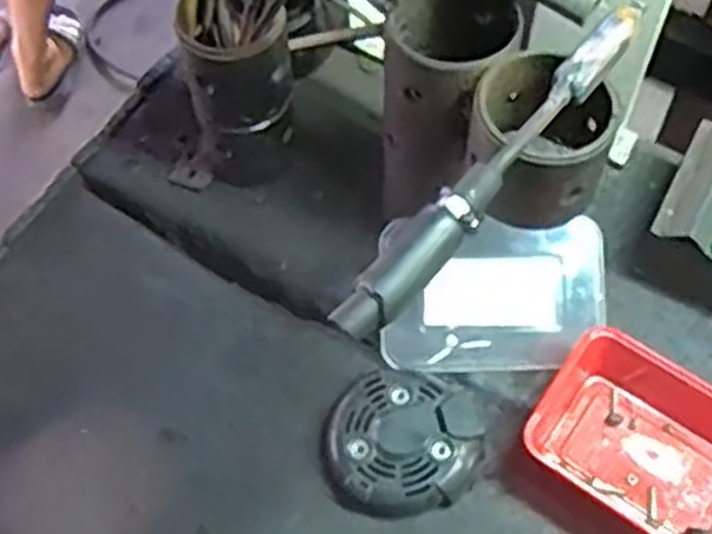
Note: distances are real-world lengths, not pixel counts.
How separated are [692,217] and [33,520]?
53.8cm

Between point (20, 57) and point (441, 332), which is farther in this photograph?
point (20, 57)

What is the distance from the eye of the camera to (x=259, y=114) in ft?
2.364

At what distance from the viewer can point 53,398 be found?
29.03 inches

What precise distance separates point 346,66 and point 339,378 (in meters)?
0.311

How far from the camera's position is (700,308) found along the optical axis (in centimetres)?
73.6

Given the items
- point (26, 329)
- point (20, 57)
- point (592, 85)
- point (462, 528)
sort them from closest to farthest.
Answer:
point (592, 85)
point (462, 528)
point (26, 329)
point (20, 57)

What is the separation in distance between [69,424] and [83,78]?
4.591 feet

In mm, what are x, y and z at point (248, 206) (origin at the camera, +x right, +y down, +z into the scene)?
(-94, -54, 811)

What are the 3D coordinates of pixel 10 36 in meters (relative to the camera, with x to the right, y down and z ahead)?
(-0.728, -0.487, 1.960)

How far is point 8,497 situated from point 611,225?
0.522 m

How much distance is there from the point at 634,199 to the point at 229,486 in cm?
41.3

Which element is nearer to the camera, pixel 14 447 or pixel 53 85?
pixel 14 447

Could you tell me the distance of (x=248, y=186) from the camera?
0.815 metres

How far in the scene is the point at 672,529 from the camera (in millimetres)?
653

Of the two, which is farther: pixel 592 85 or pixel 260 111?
pixel 260 111

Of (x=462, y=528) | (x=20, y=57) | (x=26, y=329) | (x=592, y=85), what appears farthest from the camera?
(x=20, y=57)

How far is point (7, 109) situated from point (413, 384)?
4.976 ft

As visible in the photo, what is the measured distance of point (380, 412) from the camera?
0.684 m

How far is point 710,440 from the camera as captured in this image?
2.217 feet

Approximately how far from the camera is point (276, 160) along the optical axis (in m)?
0.818

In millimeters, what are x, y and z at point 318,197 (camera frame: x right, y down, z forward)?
(-33, -60, 802)

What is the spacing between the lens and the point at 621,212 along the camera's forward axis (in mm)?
778
